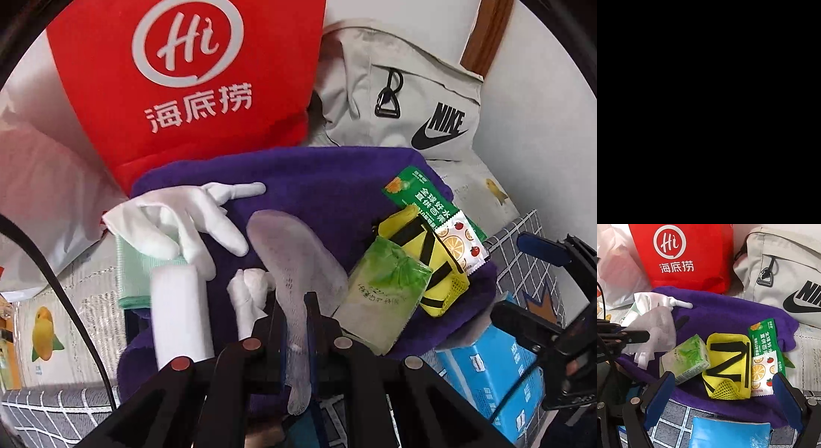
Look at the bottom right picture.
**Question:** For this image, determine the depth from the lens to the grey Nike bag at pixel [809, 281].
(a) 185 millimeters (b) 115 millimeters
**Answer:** a

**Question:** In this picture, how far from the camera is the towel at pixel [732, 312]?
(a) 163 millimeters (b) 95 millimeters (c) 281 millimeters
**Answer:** c

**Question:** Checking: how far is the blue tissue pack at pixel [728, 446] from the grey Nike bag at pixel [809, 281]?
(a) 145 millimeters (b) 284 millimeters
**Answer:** b

